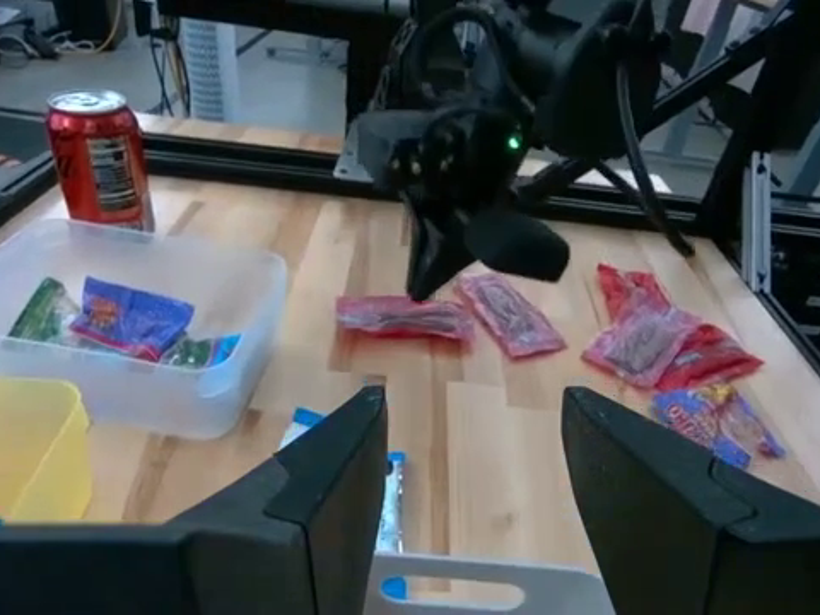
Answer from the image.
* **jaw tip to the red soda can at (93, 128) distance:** 0.442 m
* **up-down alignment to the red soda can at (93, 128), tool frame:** up 0.044 m
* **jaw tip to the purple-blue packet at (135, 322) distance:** 0.339 m
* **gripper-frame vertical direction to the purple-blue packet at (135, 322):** down
